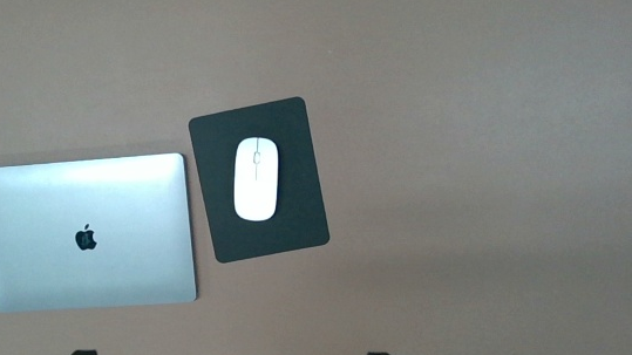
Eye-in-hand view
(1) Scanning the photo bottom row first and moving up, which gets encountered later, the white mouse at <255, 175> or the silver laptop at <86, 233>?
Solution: The white mouse.
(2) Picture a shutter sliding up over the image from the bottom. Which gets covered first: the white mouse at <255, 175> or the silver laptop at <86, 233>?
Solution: The silver laptop.
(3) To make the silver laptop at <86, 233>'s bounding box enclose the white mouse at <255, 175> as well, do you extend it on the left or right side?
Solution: Right.
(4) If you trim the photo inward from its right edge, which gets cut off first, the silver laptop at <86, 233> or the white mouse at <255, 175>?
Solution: The white mouse.
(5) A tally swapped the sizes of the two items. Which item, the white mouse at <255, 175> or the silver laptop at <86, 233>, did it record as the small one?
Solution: The silver laptop.
